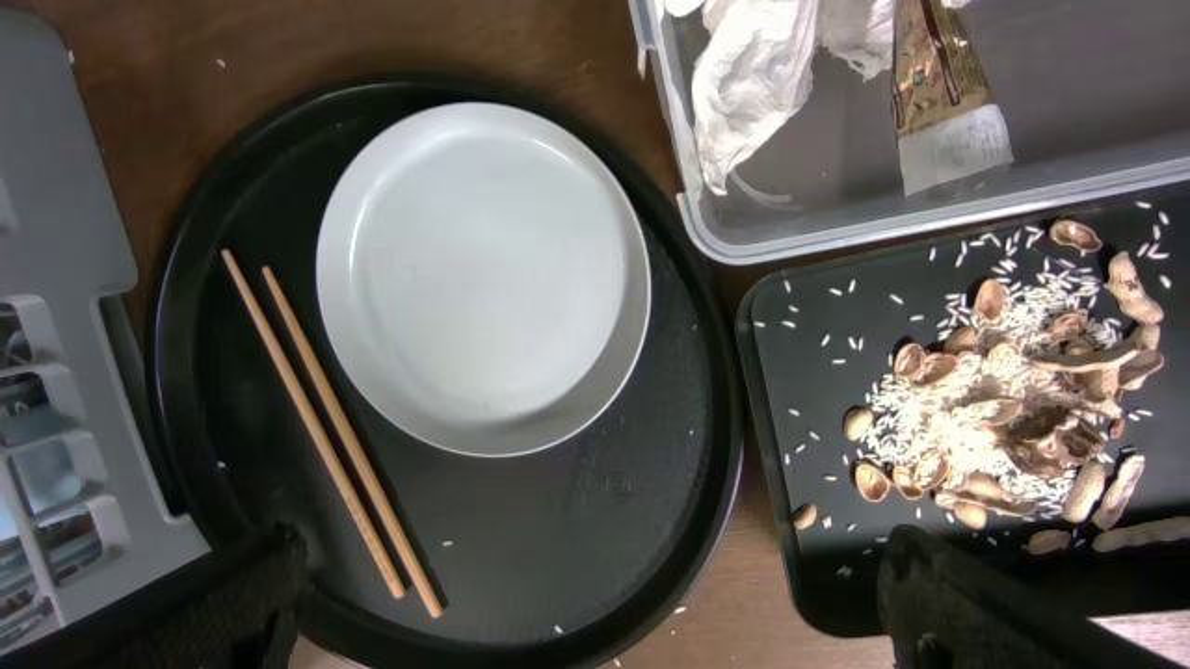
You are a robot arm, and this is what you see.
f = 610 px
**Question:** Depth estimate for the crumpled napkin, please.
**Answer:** 10.8 inches.

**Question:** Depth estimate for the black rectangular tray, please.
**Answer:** 12.4 inches.

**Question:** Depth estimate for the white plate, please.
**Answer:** 13.2 inches.

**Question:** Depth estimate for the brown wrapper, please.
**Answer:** 8.6 inches.

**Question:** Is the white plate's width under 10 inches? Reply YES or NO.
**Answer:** YES.

